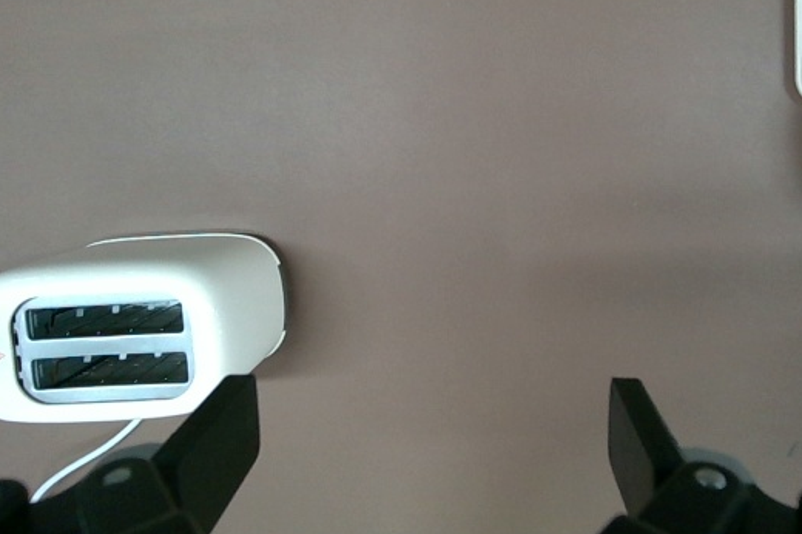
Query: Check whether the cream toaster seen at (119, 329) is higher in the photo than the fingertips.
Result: yes
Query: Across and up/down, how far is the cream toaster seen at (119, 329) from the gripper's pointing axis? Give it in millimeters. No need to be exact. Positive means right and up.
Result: (-282, -85)
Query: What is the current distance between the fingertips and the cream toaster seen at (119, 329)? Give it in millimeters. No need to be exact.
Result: 437
